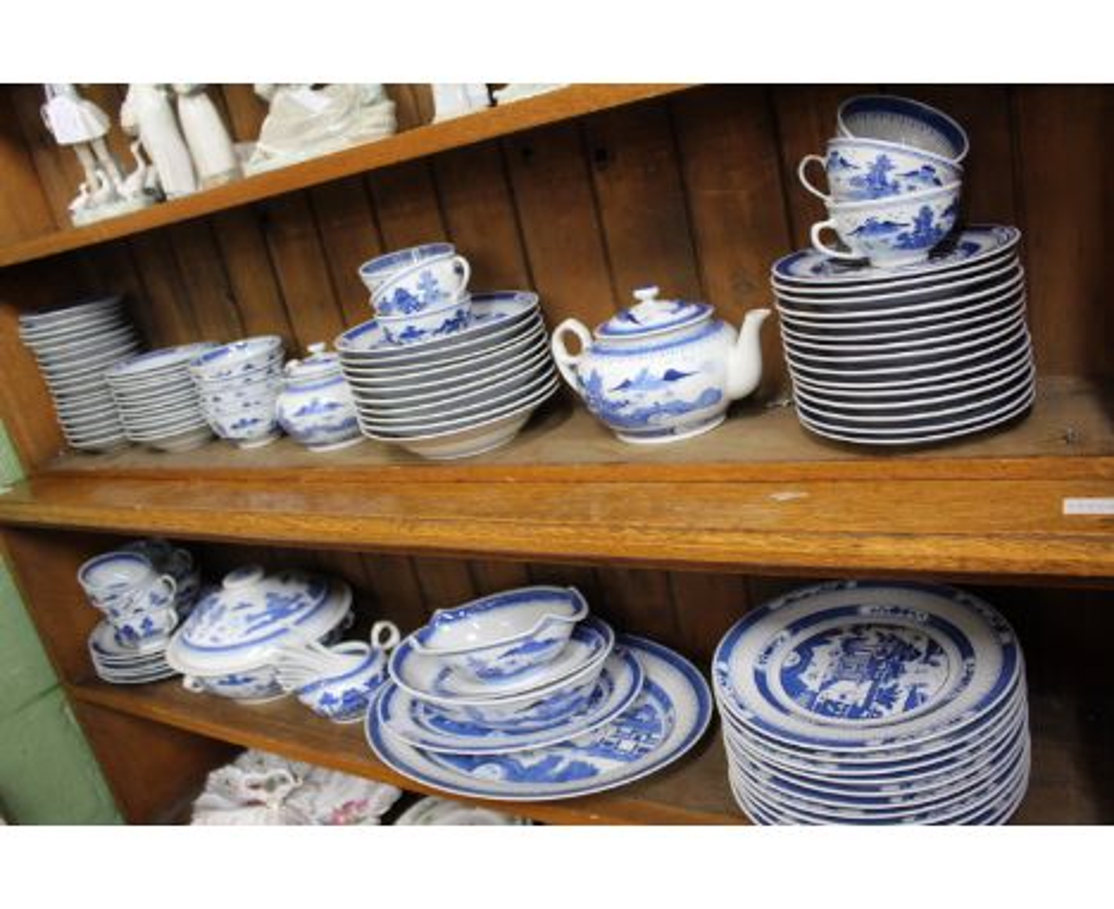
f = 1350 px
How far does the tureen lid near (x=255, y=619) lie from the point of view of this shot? 170 cm.
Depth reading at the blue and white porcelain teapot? 125 cm.
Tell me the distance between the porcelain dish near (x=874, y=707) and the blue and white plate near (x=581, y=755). 33 cm.
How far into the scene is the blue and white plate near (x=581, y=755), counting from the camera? 142 cm.
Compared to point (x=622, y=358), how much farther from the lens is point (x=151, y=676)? 59 cm.
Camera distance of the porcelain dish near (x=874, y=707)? 125 cm.
